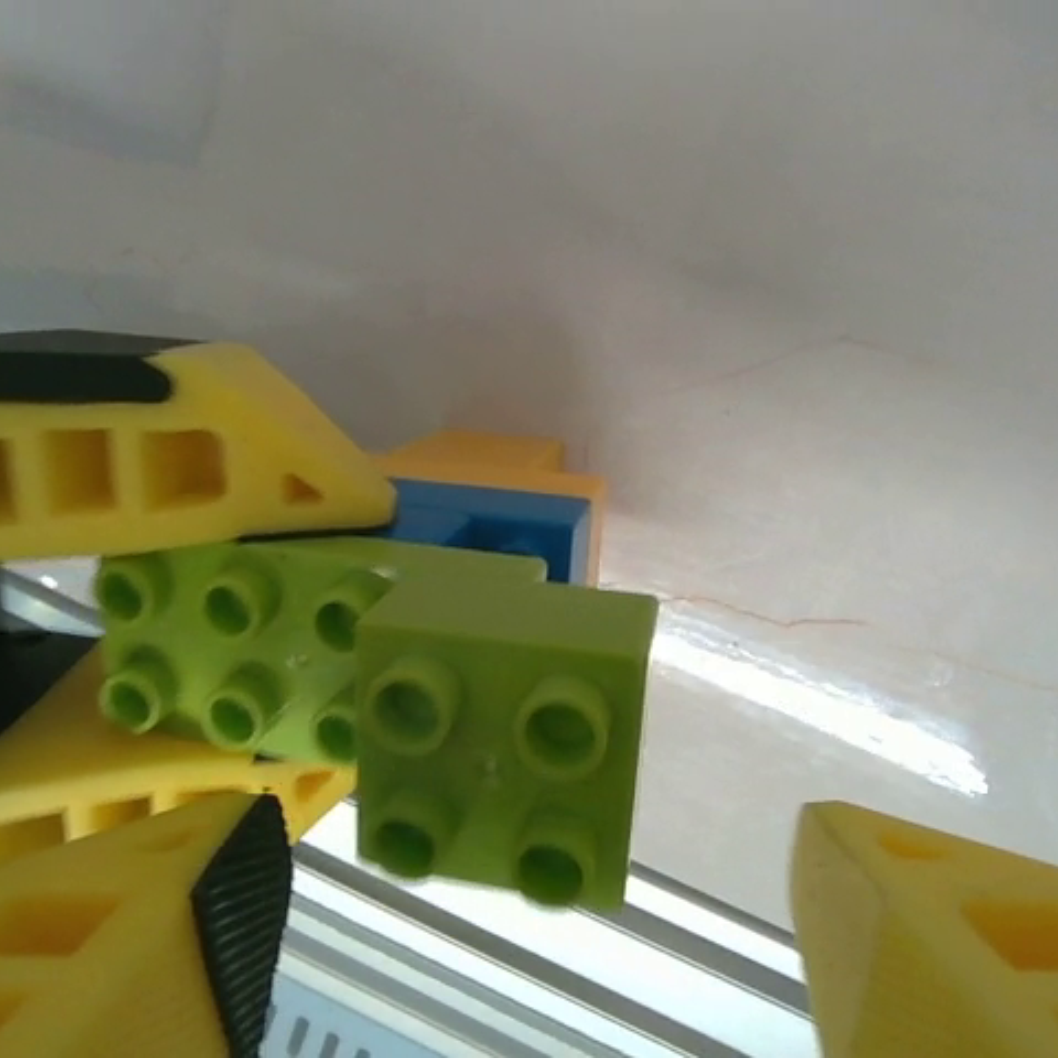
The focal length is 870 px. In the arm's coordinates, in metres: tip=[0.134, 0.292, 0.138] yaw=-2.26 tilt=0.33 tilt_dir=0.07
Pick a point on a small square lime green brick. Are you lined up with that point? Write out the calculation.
Small square lime green brick: pixel (501, 693)
Where the gripper would land: (537, 838)
Error right in the image ≈ -0.004 m
Error up in the image ≈ 0.016 m
Image right, in the arm's axes = (cos(yaw), sin(yaw)) = (cos(-2.26), sin(-2.26)) = (-0.636, -0.772)
Image up, in the arm's axes = (-sin(yaw), cos(yaw)) = (0.772, -0.636)
Move = error right × image right + error up × image up = -0.004 × (-0.636, -0.772) + 0.016 × (0.772, -0.636) = (0.015, -0.007) m
New position = tip + move = (0.134, 0.292) + (0.015, -0.007) = (0.149, 0.285) m
Length of the move = √(0.015² + (-0.007)²) = 0.017 m
Lined up (within 0.02 m)? 0.017 < 0.02, so yes
